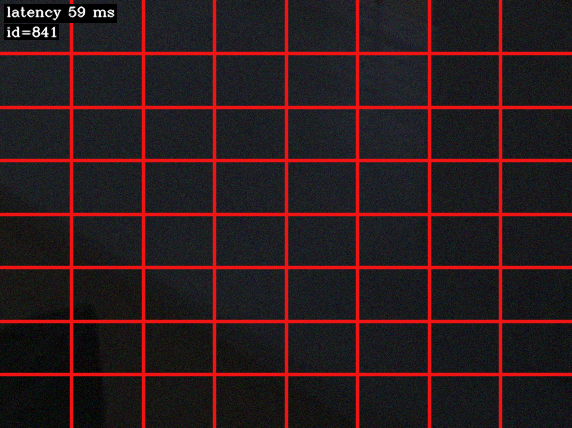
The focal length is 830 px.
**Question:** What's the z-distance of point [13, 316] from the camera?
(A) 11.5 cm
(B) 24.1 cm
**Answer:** B

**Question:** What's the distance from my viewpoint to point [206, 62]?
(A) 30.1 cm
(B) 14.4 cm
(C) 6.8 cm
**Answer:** A

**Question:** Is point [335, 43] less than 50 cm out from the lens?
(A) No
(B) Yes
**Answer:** B

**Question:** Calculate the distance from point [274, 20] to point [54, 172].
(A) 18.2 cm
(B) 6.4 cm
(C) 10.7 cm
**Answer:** C

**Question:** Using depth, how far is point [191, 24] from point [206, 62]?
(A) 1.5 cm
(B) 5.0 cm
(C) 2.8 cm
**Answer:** C

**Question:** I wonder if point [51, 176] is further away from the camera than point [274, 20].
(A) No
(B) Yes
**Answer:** A

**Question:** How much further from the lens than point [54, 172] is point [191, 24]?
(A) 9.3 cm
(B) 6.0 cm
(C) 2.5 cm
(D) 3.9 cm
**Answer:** B

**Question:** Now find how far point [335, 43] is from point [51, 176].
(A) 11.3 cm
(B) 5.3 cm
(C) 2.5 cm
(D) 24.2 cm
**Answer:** A

